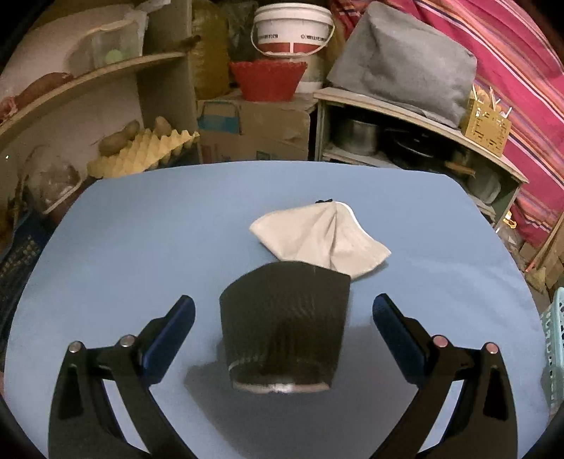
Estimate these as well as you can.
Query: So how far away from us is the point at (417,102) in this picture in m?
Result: 0.485 m
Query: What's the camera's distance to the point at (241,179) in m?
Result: 0.268 m
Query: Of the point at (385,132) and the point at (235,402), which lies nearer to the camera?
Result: the point at (235,402)
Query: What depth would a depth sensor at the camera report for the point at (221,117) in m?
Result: 0.541 m
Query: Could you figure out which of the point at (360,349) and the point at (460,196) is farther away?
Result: the point at (460,196)
